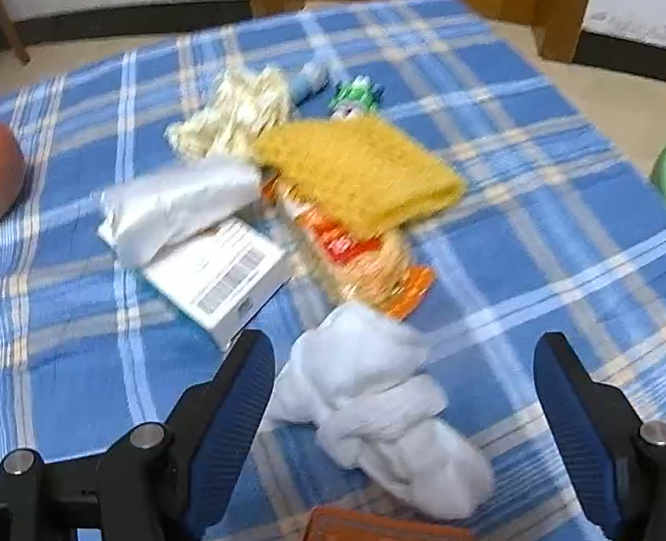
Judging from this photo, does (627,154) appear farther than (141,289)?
Yes

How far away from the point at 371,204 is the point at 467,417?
0.319 ft

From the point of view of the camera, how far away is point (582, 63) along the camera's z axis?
1.221 metres

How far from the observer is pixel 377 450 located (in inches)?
5.81

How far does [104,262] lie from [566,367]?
0.222 meters

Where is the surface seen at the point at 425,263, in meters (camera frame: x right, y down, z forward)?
(0.043, -0.003, 0.224)

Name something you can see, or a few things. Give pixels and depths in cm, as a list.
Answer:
- blue checked cloth [23, 362]: 20.3 cm
- white box [227, 280]: 20.3 cm
- yellow sponge [357, 174]: 21.4 cm

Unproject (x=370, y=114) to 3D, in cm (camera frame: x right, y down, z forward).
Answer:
(2.1, -8.9, 26.7)

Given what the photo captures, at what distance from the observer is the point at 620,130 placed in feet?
3.518

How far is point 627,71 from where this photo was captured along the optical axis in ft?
3.915

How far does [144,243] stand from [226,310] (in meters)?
0.046

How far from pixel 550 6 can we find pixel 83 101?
1321 millimetres

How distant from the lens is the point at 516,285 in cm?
21.3

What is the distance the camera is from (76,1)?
1.348 meters

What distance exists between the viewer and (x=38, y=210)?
10.17 inches

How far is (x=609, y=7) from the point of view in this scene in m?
1.050

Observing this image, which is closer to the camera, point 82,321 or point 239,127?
point 82,321

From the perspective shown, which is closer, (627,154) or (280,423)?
(280,423)
